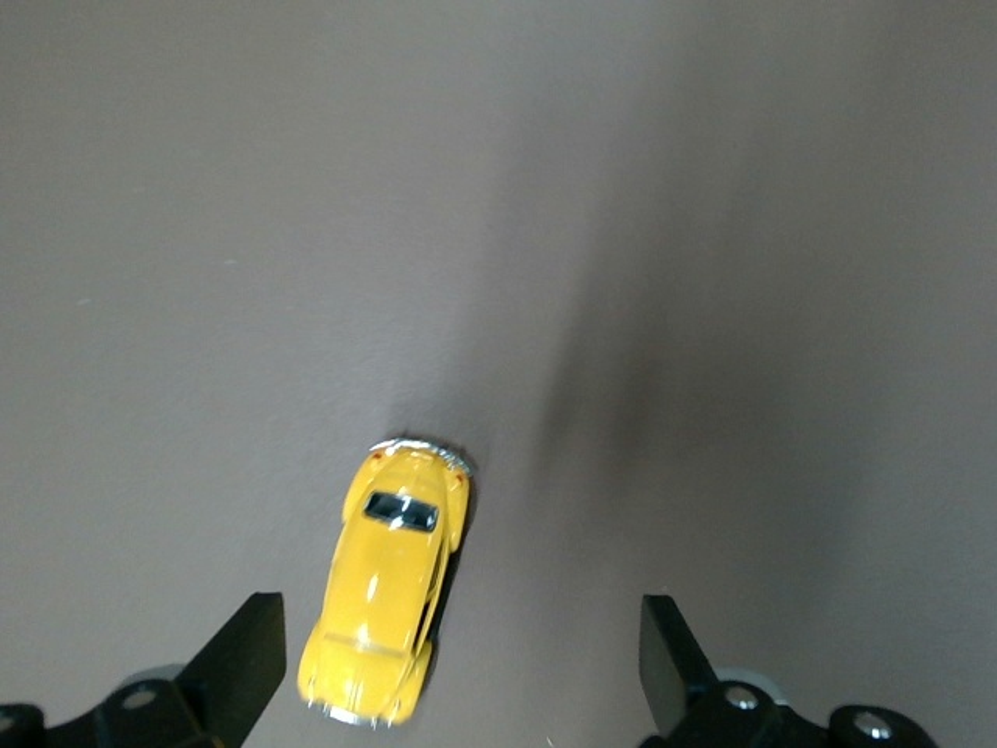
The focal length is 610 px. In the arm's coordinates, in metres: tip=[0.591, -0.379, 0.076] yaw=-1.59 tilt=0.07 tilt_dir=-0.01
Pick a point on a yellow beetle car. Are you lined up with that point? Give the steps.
Yellow beetle car: at (384, 583)
Spot straight below the gripper: (478, 529)
Gap right in the picture ≈ -0.032 m
Gap up in the picture ≈ -0.009 m
Picture right, in the arm's axes = (cos(yaw), sin(yaw)) = (cos(-1.59), sin(-1.59)) = (-0.019, -1.000)
Picture up, in the arm's axes = (-sin(yaw), cos(yaw)) = (1.000, -0.019)
Move = gap right × picture right + gap up × picture up = -0.032 × (-0.019, -1.000) + (-0.009) × (1.000, -0.019) = (-0.008, 0.032) m
Target = tip + move = (0.591, -0.379) + (-0.008, 0.032) = (0.583, -0.347) m
Length of the move = √((-0.008)² + 0.032²) = 0.033 m
Lined up (within 0.02 m)? 0.033 ≥ 0.02, so no
